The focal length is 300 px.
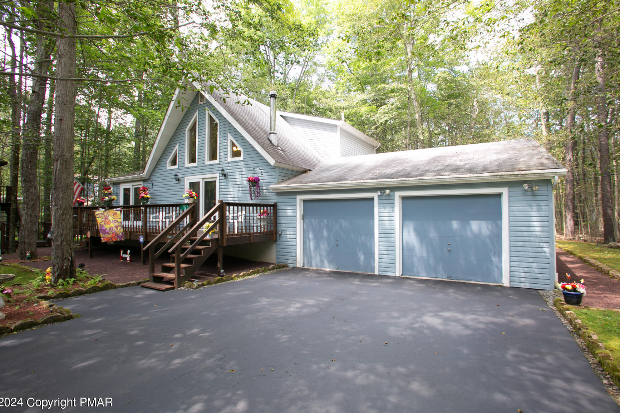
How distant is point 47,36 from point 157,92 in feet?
35.5

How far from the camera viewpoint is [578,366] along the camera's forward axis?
10.2ft

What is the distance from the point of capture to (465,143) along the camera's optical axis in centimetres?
2109

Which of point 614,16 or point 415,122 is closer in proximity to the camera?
point 614,16

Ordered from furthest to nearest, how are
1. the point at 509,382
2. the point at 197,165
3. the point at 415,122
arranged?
the point at 415,122 > the point at 197,165 > the point at 509,382

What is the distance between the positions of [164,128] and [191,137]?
1.05m

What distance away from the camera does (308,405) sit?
2520 millimetres

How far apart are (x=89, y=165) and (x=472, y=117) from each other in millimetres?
24506

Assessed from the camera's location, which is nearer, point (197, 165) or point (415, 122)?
point (197, 165)

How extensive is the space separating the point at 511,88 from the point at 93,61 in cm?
1895

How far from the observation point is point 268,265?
9242mm

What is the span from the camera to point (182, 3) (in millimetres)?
6499

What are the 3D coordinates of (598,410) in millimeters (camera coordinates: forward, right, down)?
(2432, 2351, 1663)

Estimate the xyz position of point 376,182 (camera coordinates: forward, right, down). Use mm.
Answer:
(7704, 1715, -625)

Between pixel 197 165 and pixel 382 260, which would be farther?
pixel 197 165

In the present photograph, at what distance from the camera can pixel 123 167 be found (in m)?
20.1

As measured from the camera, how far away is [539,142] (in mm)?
15860

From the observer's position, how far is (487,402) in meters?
2.55

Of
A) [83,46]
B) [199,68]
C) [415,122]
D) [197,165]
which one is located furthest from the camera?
[415,122]

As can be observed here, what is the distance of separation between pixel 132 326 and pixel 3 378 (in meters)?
1.46

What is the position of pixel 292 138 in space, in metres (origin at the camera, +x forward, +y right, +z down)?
(12.73, -0.76, -2.92)

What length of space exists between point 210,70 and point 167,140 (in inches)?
225

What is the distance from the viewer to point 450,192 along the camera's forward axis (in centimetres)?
709
